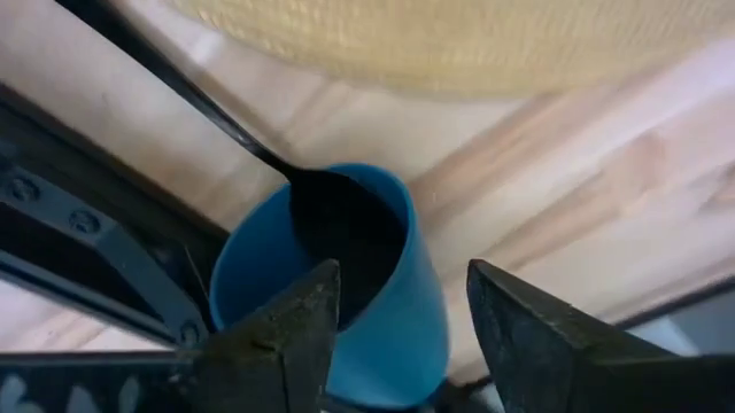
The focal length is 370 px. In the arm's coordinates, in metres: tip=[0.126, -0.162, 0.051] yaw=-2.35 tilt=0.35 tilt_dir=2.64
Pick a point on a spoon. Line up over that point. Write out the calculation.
Spoon: pixel (348, 228)
Where the gripper would land: (383, 178)
Error right in the picture ≈ -0.016 m
Error up in the picture ≈ -0.021 m
Picture right, in the arm's axes = (cos(yaw), sin(yaw)) = (cos(-2.35), sin(-2.35)) = (-0.703, -0.711)
Picture up, in the arm's axes = (-sin(yaw), cos(yaw)) = (0.711, -0.703)
Move = error right * picture right + error up * picture up = -0.016 * (-0.703, -0.711) + (-0.021) * (0.711, -0.703) = (-0.004, 0.026) m
New position = tip + move = (0.126, -0.162) + (-0.004, 0.026) = (0.122, -0.136) m
Length of the move = sqrt((-0.004)^2 + 0.026^2) = 0.026 m
Lined up before the move (within 0.02 m)? 0.026 >= 0.02, so no
